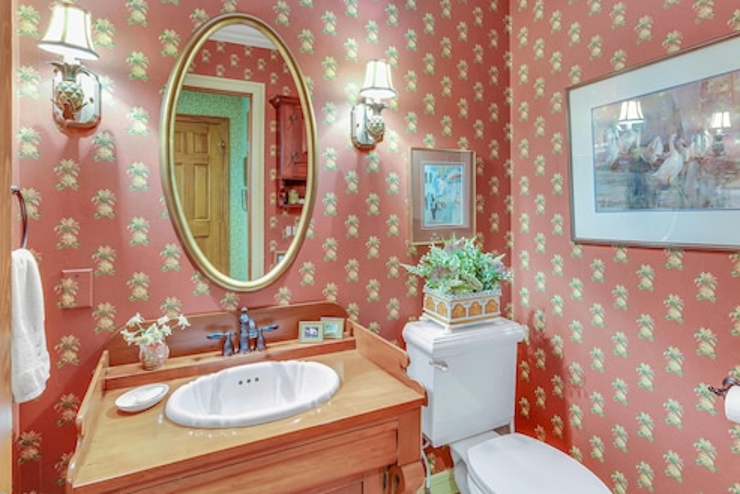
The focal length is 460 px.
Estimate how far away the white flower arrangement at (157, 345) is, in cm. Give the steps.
Opposite edges: (122, 327), (188, 326)
Actual size: about 22.6 cm
Size in pixels = sqrt((188 - 122)^2 + (327 - 326)^2) = 66 px
Distance from the camera = focal length * actual size / size in pixels = 460 * 22.6 / 66 = 157.5 cm
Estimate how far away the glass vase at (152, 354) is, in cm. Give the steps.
Opposite edges: (139, 353), (169, 353)
Actual size: about 10.3 cm
Size in pixels = 169 - 139 = 30 px
Distance from the camera = focal length * actual size / size in pixels = 460 * 10.3 / 30 = 157.9 cm
